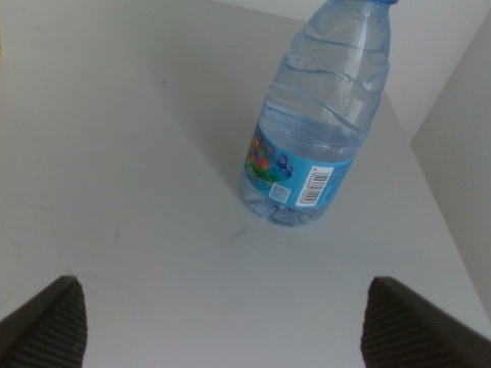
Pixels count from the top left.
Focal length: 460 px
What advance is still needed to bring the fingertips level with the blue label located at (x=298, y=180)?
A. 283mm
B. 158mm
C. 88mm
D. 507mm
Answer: B
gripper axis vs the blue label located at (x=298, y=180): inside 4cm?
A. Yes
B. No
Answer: B
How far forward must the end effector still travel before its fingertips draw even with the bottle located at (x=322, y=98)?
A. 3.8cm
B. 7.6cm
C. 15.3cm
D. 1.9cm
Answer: C
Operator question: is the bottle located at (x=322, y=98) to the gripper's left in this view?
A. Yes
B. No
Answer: B
